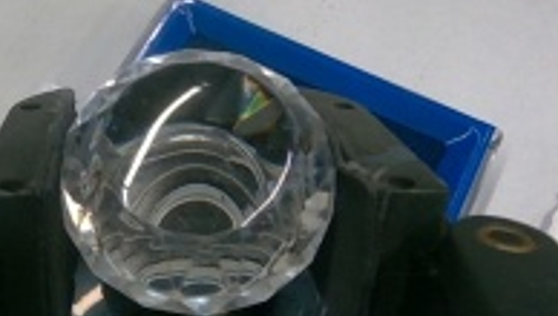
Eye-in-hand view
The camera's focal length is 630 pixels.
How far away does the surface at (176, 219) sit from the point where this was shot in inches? Around 3.6 inches
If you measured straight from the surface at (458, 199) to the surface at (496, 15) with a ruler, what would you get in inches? Around 2.6 inches
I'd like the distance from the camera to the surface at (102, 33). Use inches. Around 6.8 inches
